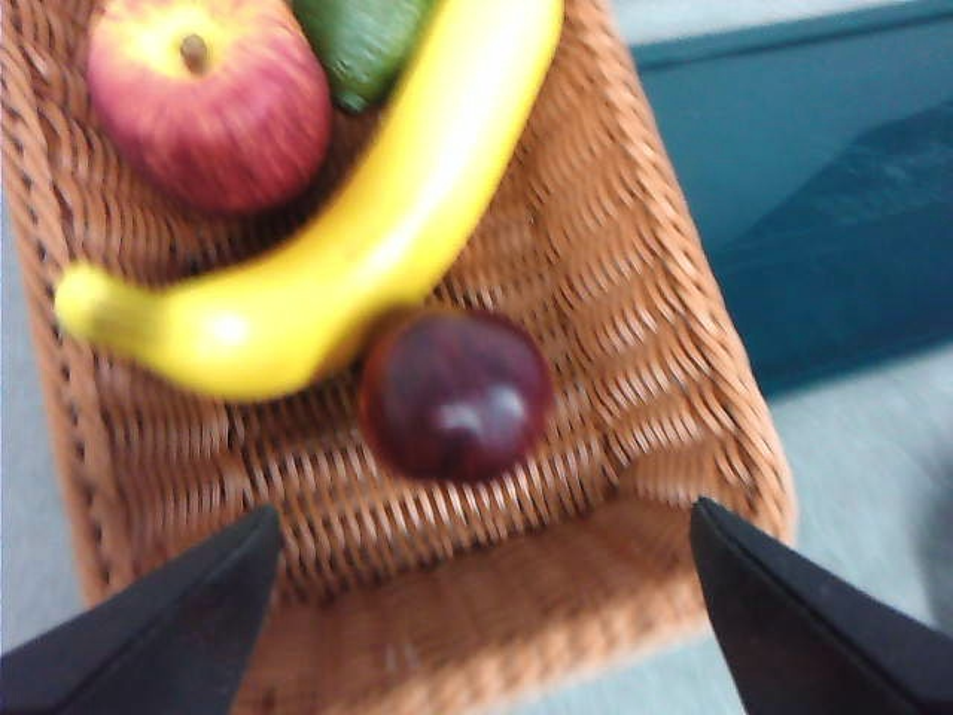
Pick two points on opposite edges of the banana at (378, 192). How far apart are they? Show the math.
Real size ≈ 16.0 cm
Edges: (142, 362), (544, 74)
Apparent size = √((544 − 142)² + (362 − 74)²) = 495 px
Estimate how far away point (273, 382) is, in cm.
20.3
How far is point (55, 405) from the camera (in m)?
0.18
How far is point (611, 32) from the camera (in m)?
0.23
